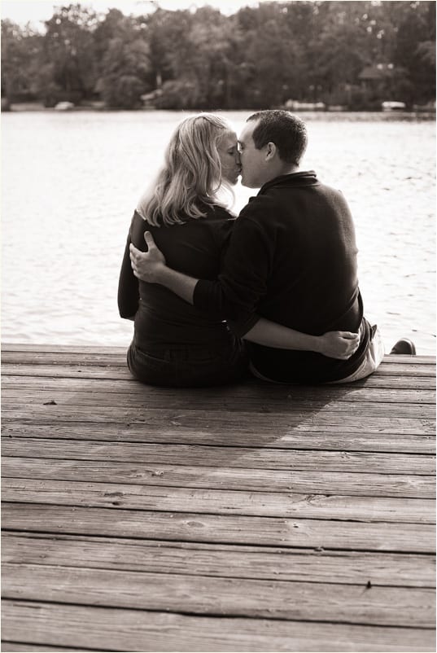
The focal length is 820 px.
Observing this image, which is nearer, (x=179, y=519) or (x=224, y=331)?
(x=179, y=519)

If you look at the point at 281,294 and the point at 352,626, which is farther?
the point at 281,294

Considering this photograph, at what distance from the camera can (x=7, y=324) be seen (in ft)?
26.5

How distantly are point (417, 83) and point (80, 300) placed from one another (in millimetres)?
54781

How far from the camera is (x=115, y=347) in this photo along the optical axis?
4.20 metres

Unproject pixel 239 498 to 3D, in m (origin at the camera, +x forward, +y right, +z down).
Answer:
(2.43, 0.06, 0.51)

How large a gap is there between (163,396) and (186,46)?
230 feet

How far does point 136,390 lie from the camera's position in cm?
342

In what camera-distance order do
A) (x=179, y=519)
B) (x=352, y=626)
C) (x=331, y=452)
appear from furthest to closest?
(x=331, y=452), (x=179, y=519), (x=352, y=626)

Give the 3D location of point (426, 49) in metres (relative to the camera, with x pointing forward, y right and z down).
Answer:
(58.66, 14.87, -19.78)

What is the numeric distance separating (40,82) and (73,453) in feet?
245

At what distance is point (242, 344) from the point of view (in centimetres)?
339

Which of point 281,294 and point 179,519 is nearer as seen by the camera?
point 179,519

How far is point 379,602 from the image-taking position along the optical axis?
193 cm

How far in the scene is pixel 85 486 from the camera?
2537 mm

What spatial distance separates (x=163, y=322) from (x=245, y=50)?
2661 inches

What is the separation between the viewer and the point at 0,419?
3.16 metres

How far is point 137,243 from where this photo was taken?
330 centimetres

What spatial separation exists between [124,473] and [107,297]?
662 centimetres

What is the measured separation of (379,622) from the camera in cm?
186

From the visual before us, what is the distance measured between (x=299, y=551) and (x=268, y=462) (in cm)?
56

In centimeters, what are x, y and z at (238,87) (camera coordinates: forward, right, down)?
(6431, 159, -1869)

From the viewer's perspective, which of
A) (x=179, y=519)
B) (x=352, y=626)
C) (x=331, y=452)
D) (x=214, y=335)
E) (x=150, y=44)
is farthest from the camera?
(x=150, y=44)
